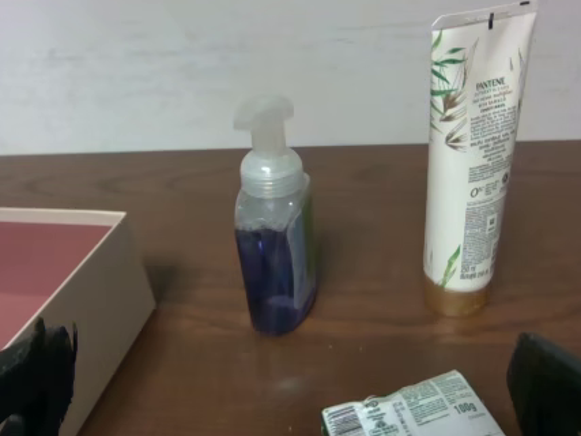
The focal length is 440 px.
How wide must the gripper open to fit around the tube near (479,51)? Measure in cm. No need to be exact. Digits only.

5

